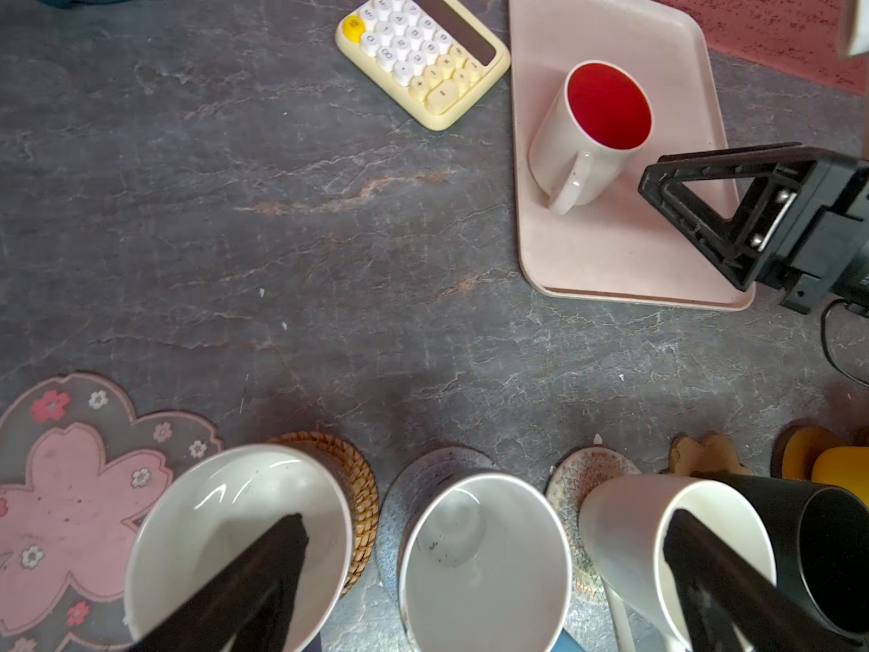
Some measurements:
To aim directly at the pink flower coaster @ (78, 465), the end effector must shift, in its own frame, down.
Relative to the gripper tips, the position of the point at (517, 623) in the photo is lower.
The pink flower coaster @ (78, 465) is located 277 millimetres from the end effector's fingertips.
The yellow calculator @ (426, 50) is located 381 millimetres from the end effector's fingertips.
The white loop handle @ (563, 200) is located 286 millimetres from the end effector's fingertips.
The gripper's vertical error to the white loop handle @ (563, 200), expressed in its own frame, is 33 millimetres up.
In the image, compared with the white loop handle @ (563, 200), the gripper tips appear lower.
